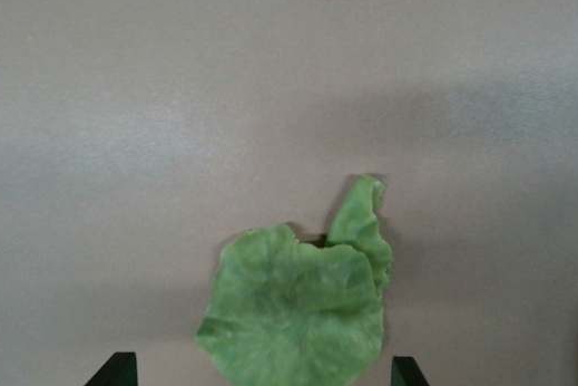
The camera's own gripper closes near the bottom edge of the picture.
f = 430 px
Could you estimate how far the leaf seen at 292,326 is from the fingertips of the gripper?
Around 3.4 in.
